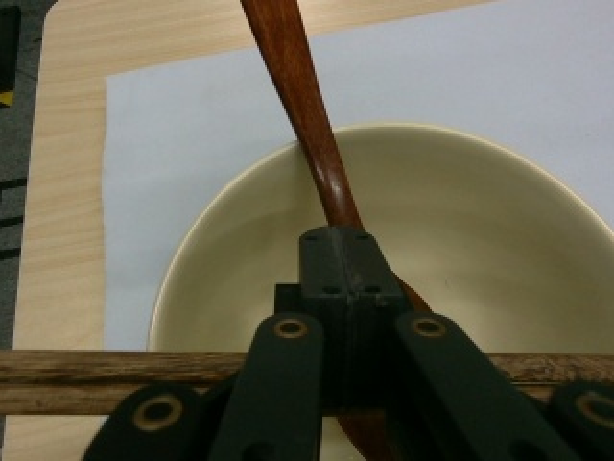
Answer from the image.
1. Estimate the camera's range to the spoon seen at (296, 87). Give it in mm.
111 mm
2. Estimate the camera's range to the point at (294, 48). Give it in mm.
111 mm
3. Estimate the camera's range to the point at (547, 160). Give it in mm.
189 mm
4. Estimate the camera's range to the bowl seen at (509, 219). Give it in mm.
127 mm
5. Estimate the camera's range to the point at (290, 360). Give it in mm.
63 mm
